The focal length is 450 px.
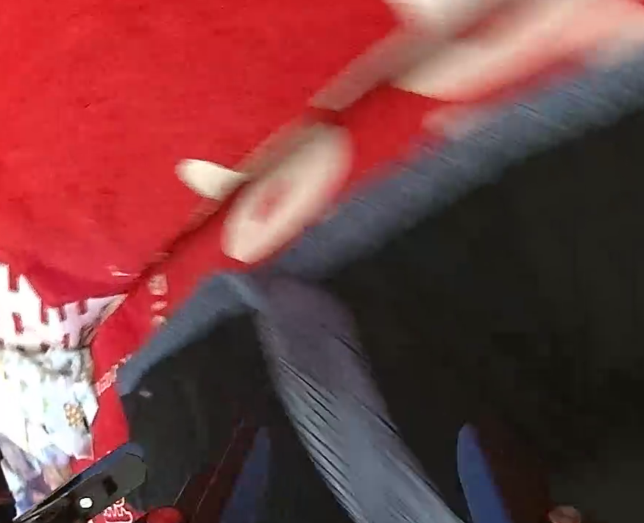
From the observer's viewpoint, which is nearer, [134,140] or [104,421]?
[134,140]

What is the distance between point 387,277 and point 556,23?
0.185 meters

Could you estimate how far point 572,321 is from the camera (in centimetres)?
18.1

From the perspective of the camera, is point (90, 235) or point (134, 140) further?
point (90, 235)

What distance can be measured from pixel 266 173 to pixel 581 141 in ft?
0.912

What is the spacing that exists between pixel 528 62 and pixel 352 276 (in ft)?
0.566

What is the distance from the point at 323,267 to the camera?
12.50 inches

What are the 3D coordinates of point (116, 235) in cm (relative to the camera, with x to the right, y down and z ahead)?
(-22.9, -3.3, 47.0)

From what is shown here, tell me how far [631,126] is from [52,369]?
3.144ft

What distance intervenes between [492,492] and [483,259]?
161mm

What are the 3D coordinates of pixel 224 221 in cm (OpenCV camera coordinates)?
(-9.8, -4.1, 45.1)

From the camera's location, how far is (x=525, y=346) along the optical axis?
0.651ft

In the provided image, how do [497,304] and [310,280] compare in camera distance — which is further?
[310,280]

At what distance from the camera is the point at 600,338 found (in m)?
0.170

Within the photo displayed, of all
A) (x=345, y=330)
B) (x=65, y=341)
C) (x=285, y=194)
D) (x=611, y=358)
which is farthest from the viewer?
(x=65, y=341)

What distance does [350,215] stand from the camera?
0.306 meters

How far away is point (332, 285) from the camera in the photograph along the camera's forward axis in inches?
12.14

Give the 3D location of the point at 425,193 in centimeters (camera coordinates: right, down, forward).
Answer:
(6.0, -4.1, 26.2)

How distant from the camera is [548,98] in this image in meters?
0.206

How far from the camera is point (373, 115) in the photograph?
306 mm

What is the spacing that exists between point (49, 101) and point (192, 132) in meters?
0.126

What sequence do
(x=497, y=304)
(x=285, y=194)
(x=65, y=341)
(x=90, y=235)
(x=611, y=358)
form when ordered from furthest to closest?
(x=65, y=341)
(x=90, y=235)
(x=285, y=194)
(x=497, y=304)
(x=611, y=358)

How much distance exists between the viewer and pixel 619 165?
0.173 metres
